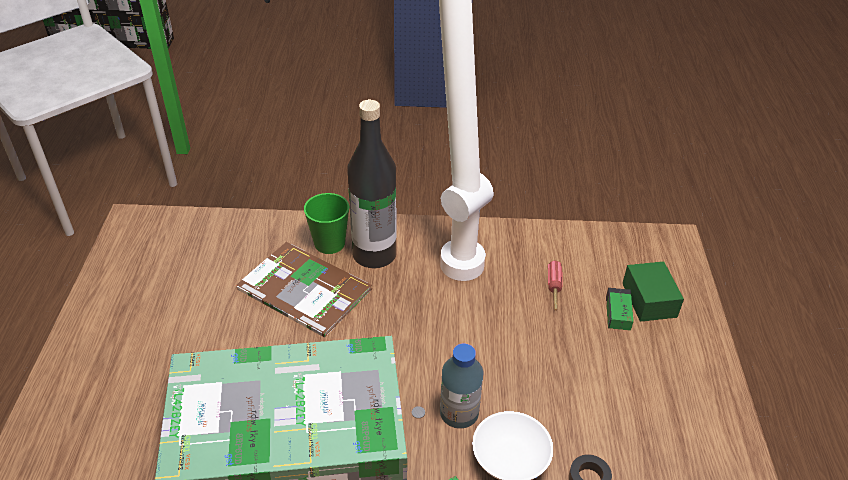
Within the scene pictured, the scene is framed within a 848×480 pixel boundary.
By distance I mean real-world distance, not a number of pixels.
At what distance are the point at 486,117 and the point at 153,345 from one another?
2125 mm

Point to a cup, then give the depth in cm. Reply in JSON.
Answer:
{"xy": [329, 231], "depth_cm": 132.1}

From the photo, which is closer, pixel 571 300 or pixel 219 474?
pixel 219 474

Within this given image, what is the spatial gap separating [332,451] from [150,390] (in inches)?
12.41

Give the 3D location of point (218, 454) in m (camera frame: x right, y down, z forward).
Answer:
(-0.262, 0.273, 1.013)

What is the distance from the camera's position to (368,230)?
1.285 m

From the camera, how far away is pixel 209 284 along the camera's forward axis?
1.310 meters

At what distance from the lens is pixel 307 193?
2771 mm

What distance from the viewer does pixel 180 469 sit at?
99.6 cm

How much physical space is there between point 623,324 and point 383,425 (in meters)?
0.430

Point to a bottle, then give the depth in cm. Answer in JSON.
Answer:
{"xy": [461, 388], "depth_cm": 105.2}

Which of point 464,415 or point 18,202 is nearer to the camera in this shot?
point 464,415

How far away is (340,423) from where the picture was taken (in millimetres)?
1050

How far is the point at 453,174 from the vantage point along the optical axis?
3.958 feet

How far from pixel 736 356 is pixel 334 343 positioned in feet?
2.013

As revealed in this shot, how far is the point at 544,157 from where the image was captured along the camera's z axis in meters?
2.946

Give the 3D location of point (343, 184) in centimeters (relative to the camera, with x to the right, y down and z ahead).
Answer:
(-28.5, -19.6, 281.0)

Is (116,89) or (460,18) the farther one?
(116,89)

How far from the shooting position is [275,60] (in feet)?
11.203
